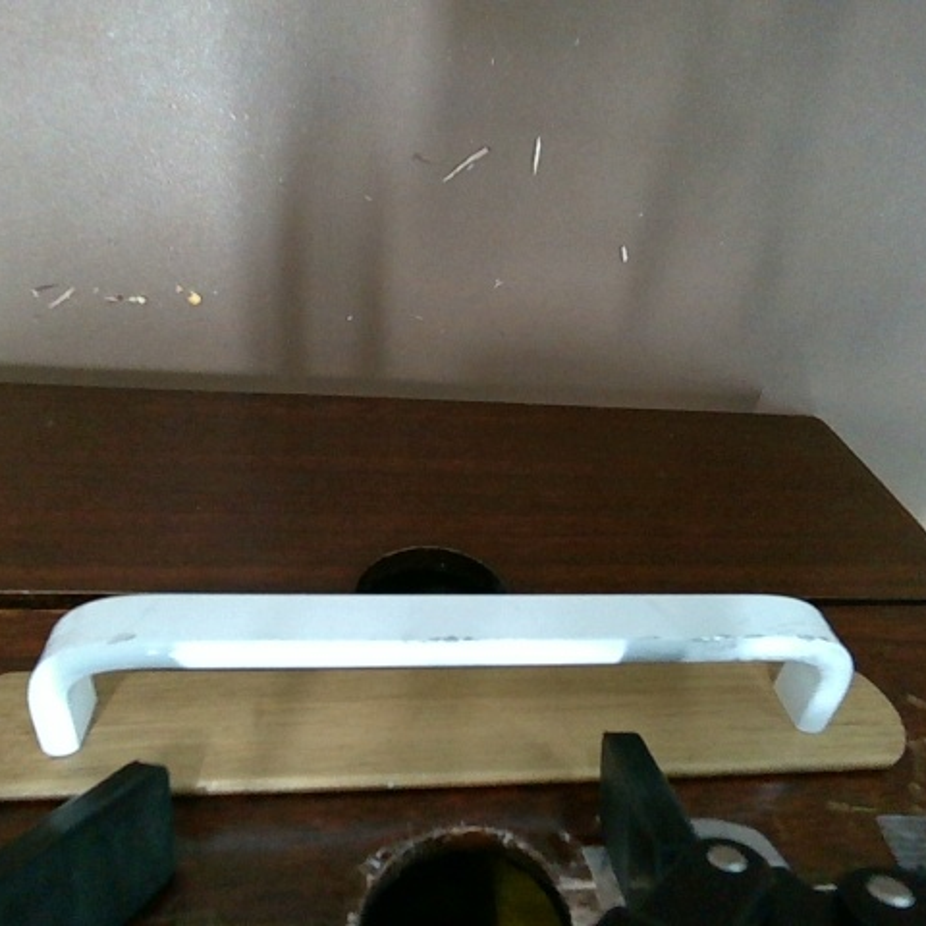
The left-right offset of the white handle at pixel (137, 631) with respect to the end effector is 4.4 cm to the left.
